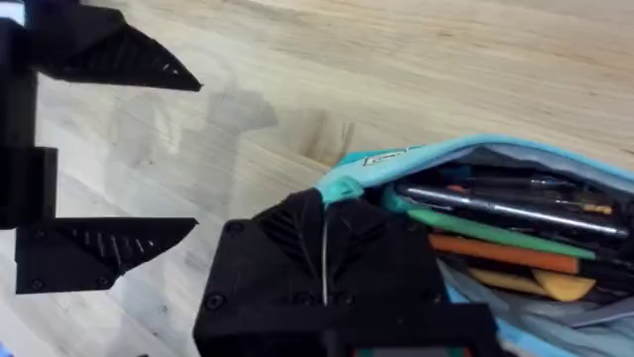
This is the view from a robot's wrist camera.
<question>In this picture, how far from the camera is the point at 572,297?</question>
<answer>The depth is 22.2 cm.</answer>
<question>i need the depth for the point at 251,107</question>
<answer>38.0 cm, roughly.</answer>
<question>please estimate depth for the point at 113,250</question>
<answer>Looks like 22.9 cm.</answer>
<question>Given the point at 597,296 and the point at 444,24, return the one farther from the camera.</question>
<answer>The point at 444,24 is deeper.</answer>
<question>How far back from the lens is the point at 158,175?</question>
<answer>Close to 40.8 cm.</answer>
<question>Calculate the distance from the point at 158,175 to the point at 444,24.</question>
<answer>About 33.3 cm.</answer>
